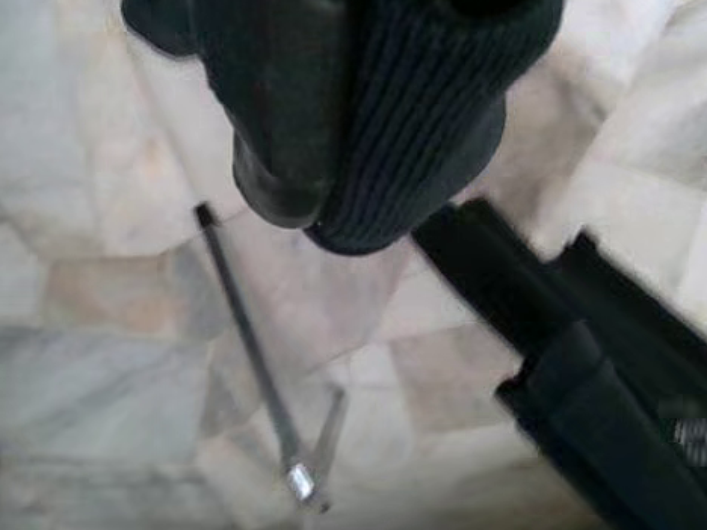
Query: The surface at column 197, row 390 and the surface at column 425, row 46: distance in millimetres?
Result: About 971 mm
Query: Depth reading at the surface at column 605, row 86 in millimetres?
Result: About 806 mm
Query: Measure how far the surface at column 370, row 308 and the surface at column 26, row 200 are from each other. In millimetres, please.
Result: About 516 mm
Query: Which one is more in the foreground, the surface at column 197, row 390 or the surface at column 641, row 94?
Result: The surface at column 641, row 94
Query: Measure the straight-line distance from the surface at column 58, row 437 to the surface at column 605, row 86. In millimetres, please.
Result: About 983 mm
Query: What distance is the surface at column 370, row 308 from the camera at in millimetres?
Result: About 948 mm
